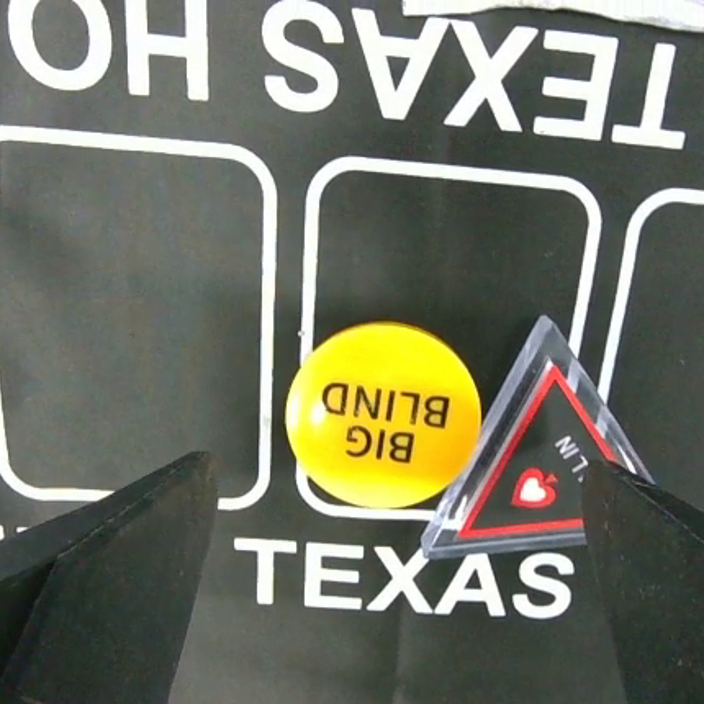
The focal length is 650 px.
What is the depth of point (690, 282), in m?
0.163
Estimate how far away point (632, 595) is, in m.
0.117
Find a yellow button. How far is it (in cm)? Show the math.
Position in the image: (385, 405)
Edge pixels: (287, 415), (480, 415)
Apparent size = 480 - 287 = 193 px
Actual size ≈ 4.9 cm
Depth = focal length · actual size / apparent size = 650 · 4.9 / 193 = 16.5 cm
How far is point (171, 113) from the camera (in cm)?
14.5
